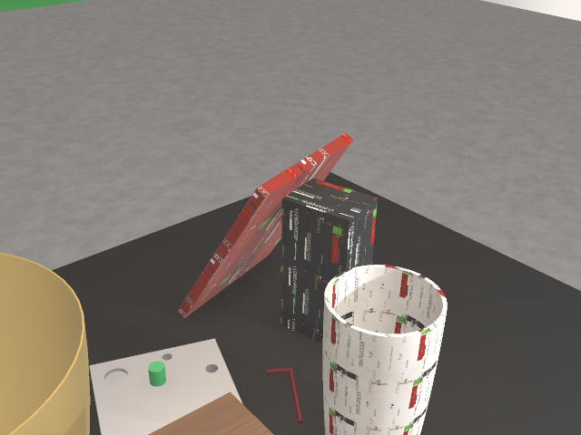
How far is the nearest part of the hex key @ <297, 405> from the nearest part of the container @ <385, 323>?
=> roughly 2.3 cm
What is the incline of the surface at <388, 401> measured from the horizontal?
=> roughly 88 deg
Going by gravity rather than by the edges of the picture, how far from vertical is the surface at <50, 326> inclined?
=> roughly 5 deg
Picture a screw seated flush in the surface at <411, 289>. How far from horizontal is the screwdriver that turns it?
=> roughly 0 deg
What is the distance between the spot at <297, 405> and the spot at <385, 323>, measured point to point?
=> roughly 12.9 cm
